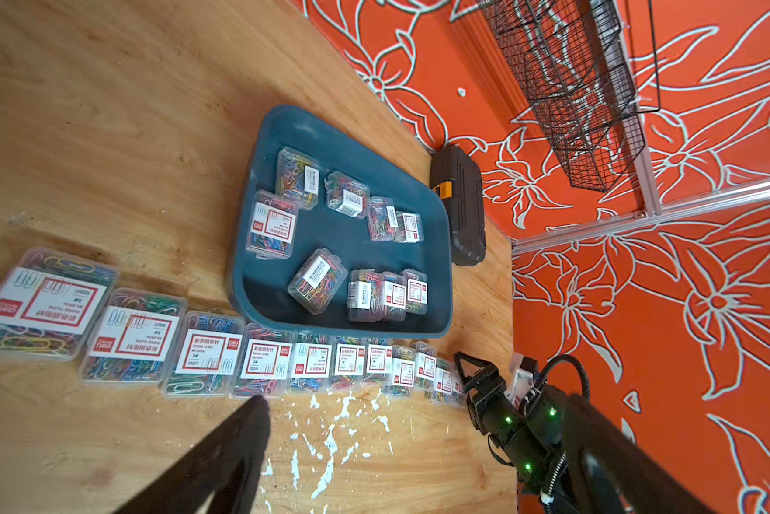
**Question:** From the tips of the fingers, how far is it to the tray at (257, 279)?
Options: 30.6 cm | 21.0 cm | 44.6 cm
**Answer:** 30.6 cm

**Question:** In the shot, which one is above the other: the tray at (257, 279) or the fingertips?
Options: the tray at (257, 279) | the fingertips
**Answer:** the tray at (257, 279)

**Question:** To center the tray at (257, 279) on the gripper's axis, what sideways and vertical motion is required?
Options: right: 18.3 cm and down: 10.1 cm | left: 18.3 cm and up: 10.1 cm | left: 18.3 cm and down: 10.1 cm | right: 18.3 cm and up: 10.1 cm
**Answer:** left: 18.3 cm and down: 10.1 cm

